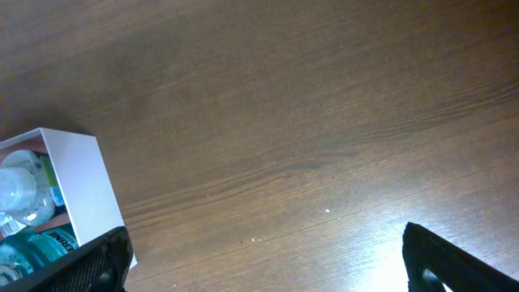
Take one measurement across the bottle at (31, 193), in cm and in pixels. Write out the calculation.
Physical size ≈ 7.6 cm
Opposite edges: (31, 151), (31, 225)
Apparent size = 225 − 151 = 74 px
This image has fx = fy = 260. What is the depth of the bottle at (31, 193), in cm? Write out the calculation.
Distance = focal length × physical size ÷ apparent size = 260 × 7.6 ÷ 74 = 26.7 cm
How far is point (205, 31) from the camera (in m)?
0.382
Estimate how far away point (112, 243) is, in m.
0.083
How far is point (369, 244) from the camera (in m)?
0.349
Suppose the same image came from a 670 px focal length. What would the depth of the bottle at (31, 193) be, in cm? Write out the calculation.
Distance = focal length × physical size ÷ apparent size = 670 × 7.6 ÷ 74 = 68.8 cm
